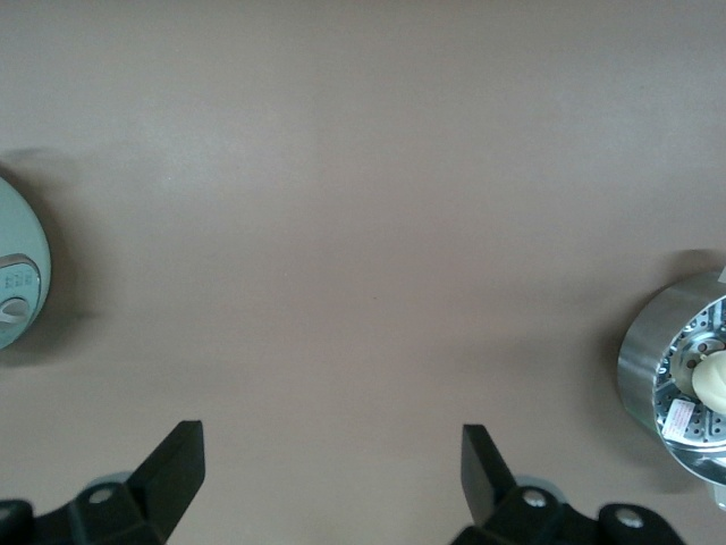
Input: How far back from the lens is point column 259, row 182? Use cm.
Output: Point column 259, row 182 sits about 52.9 centimeters away.
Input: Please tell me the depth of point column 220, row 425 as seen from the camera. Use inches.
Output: Somewhere near 23.1 inches.
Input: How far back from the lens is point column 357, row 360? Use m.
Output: Depth: 0.562 meters.
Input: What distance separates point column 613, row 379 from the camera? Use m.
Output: Somewhere near 0.555 meters.
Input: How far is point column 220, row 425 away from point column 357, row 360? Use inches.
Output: 8.2 inches or so.
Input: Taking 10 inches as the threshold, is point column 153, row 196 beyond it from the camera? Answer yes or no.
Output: yes
